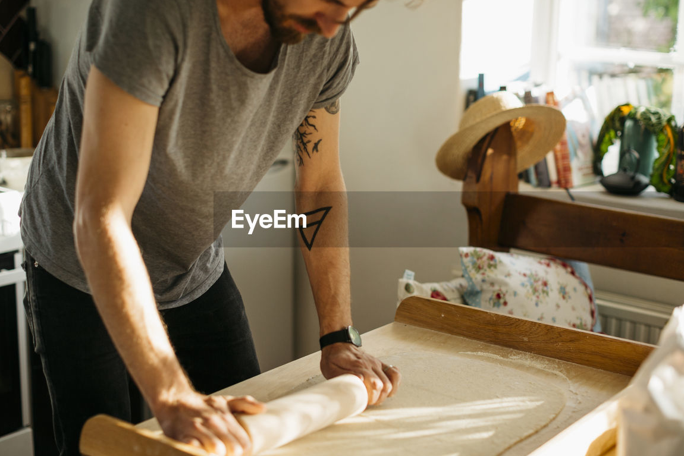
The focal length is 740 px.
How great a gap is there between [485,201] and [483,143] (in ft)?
0.55

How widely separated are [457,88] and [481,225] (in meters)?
0.54

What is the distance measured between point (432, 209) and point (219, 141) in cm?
156

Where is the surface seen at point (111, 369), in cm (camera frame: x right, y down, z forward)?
(-39, 24, 124)

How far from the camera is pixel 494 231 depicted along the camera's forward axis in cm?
217

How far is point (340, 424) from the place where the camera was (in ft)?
3.36

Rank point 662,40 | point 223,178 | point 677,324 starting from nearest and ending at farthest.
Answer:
point 677,324
point 223,178
point 662,40

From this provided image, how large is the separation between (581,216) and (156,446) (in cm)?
151

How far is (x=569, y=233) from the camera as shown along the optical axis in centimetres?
206

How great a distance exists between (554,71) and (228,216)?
1744 mm

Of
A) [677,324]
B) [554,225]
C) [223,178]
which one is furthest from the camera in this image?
[554,225]

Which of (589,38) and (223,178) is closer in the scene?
(223,178)

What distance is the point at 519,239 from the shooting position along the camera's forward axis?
2.16m

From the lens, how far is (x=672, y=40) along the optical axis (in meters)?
2.44

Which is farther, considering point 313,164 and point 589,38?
point 589,38

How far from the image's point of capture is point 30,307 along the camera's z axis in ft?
4.13

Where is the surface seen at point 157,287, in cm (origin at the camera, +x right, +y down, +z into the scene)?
(-32, 10, 128)

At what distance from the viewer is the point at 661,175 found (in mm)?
2307

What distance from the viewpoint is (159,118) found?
1.01 m

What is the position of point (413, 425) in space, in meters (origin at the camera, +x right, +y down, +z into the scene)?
(0.10, 0.27, 1.02)

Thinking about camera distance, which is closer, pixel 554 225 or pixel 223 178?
pixel 223 178

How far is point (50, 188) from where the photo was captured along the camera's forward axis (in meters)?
1.21

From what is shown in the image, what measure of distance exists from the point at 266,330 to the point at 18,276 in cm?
99
